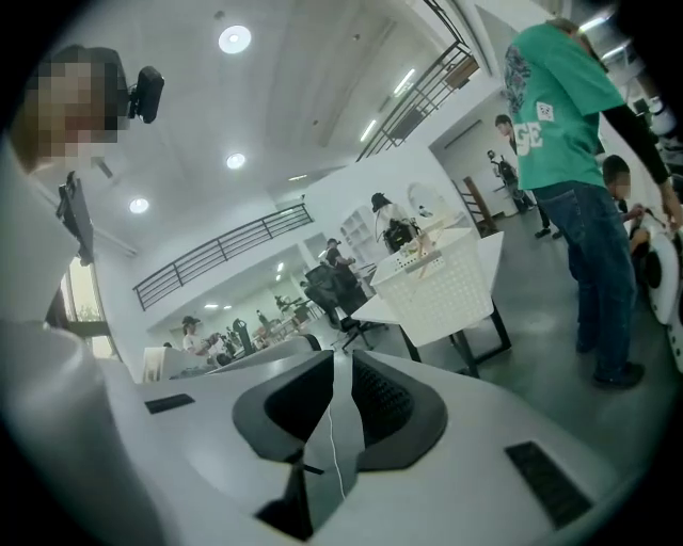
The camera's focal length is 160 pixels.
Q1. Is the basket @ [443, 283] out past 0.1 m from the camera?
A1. yes

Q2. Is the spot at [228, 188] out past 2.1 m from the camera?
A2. yes

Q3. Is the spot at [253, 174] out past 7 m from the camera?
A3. no

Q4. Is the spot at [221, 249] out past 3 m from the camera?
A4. yes

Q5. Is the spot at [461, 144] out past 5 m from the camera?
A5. no

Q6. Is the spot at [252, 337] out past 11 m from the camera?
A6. no

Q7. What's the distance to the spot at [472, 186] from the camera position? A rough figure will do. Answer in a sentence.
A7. The depth is 2.6 m.

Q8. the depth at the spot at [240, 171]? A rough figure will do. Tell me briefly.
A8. 4.3 m from the camera.

